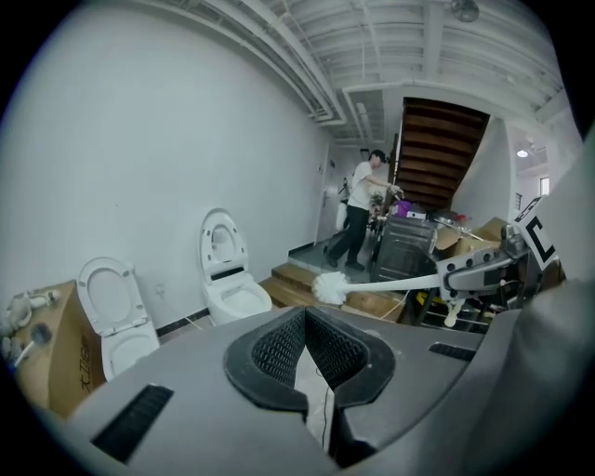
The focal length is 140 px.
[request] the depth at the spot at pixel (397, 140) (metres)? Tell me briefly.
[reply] I'd say 1.99 metres.
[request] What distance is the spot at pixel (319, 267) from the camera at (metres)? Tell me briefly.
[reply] Somewhere near 1.95 metres.
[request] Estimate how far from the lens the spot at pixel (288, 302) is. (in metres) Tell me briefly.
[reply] Close to 1.44 metres.
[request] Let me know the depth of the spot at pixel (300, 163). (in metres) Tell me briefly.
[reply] Roughly 1.94 metres from the viewpoint.
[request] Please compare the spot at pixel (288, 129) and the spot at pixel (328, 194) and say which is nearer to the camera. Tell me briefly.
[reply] The spot at pixel (288, 129) is nearer the lens.
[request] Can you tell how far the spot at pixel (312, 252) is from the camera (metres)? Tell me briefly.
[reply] Close to 2.50 metres.
